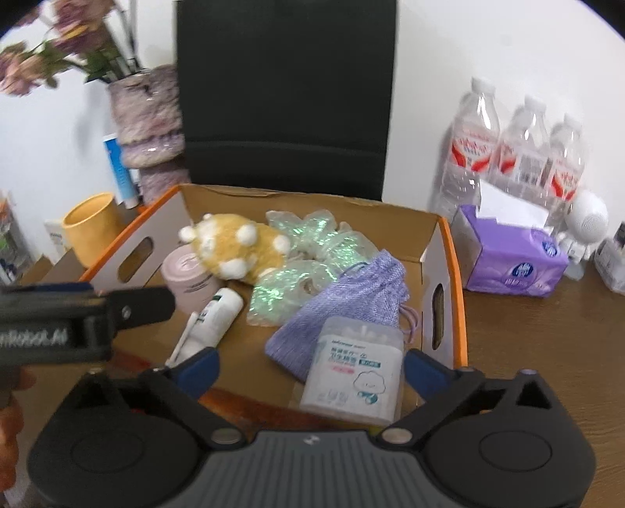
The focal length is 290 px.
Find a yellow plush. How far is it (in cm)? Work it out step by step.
Position in the image: (234, 246)
Edges: (221, 279), (243, 216)
Size in the image = √((243 - 221)² + (279 - 216)²) = 67 px
Real size ≈ 5.4 cm
Depth = focal length · real size / size in the image = 290 · 5.4 / 67 = 23.4 cm
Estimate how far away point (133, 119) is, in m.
0.301
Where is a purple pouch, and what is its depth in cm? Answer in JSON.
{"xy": [352, 301], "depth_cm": 24.5}
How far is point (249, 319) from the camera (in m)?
0.254
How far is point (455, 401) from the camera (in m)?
0.068
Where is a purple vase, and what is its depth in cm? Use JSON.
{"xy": [149, 129], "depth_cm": 31.8}
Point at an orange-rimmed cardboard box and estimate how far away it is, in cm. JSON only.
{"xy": [455, 274], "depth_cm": 21.6}
